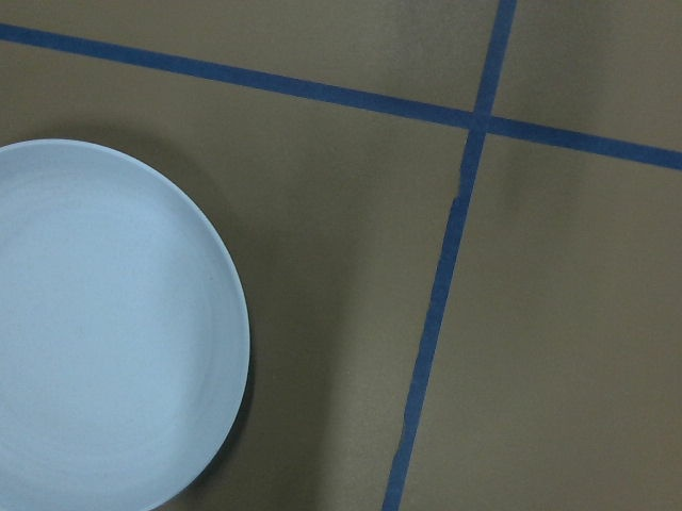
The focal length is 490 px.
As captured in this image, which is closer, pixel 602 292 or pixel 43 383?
pixel 602 292

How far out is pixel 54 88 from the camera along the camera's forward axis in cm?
30.4

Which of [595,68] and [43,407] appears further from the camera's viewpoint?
[43,407]

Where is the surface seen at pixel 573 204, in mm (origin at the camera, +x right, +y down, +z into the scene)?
(133, -28, 282)

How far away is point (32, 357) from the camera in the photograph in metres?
0.309

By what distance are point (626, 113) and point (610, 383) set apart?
156 mm

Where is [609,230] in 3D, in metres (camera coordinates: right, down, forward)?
(0.153, -0.013, 0.282)

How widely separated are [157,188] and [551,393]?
0.258 m

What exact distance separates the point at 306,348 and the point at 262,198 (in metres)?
0.095

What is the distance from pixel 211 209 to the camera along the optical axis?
302 mm

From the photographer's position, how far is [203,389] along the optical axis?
0.298m

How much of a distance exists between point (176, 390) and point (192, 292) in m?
0.062

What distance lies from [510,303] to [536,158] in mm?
86

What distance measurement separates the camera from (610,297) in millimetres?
284

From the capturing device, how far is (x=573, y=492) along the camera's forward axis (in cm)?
29.2

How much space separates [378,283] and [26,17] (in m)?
0.272

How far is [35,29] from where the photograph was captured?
0.992ft

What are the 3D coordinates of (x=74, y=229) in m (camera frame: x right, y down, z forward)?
(-0.164, -0.015, 0.301)

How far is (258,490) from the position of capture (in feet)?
1.013

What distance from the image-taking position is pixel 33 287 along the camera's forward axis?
30.6 centimetres

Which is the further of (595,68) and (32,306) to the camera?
(32,306)
